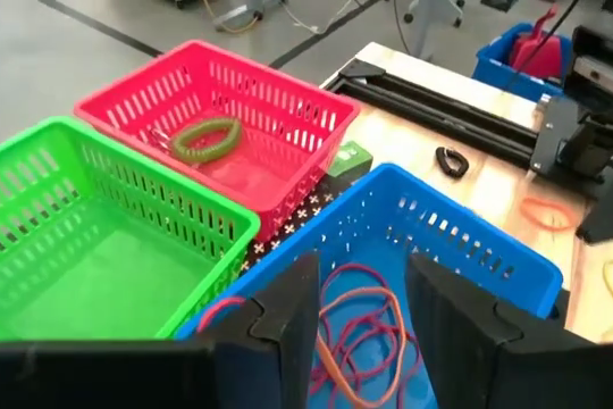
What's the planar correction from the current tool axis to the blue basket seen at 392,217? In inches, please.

Right by 1.1 in; down by 1.2 in.

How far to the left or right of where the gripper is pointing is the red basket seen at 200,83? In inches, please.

Left by 4.7 in.

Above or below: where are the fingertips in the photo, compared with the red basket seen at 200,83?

Below.

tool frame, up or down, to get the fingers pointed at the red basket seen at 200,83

Up.

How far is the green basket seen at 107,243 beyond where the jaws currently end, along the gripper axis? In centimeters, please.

11.4 cm.

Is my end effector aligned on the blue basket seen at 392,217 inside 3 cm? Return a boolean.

False

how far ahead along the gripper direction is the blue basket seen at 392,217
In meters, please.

0.123 m.

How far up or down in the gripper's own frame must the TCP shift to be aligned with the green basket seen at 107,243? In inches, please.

Down by 1.8 in.

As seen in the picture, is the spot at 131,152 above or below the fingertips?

Above.

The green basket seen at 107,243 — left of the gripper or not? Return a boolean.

True

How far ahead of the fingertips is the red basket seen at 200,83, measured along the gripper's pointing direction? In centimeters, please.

22.1 cm.

